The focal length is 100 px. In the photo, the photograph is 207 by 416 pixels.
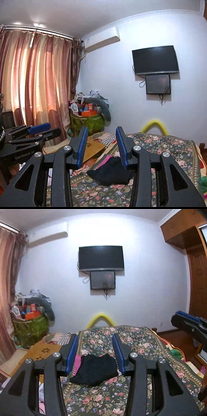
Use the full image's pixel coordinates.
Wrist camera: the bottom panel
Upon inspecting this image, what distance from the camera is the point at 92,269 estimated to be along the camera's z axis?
4.621 ft

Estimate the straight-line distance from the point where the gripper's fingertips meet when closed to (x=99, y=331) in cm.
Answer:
81.9

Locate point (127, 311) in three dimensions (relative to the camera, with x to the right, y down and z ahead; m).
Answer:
(0.423, -0.024, 1.696)

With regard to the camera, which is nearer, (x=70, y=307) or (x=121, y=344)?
(x=121, y=344)

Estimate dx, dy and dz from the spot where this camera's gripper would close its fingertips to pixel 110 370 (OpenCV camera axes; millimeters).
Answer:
(51, 277, 332)

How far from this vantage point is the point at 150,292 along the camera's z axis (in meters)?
1.63

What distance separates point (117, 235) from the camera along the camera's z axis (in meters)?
1.32

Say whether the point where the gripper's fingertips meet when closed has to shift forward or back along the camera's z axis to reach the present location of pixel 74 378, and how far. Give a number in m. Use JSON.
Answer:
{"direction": "forward", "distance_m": 0.285}

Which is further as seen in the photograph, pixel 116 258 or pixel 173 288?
pixel 173 288

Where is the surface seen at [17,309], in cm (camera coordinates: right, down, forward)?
(-147.0, -5.4, 120.2)

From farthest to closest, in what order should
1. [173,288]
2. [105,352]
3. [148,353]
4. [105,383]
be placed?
[173,288] → [105,352] → [148,353] → [105,383]

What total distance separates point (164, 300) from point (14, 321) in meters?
2.81

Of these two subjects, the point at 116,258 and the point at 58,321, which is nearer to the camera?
the point at 116,258

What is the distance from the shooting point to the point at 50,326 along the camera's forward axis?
167.8 cm

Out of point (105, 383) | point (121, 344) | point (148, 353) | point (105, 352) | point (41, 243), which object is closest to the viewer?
point (121, 344)

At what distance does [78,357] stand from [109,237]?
5.833 ft

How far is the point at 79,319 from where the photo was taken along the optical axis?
1.68 m

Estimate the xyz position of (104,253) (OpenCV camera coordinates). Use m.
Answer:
(0.038, -0.927, 1.348)

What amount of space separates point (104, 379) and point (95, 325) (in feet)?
4.29

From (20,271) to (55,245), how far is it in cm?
92.6

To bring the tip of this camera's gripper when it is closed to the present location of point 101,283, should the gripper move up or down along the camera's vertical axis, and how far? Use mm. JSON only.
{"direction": "up", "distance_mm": 485}

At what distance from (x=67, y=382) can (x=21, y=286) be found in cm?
202.6

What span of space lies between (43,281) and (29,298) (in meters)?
0.40

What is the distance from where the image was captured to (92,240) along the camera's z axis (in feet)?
4.38

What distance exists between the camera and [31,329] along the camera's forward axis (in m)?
1.19

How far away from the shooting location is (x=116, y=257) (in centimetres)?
137.9

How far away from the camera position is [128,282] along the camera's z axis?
61.76 inches
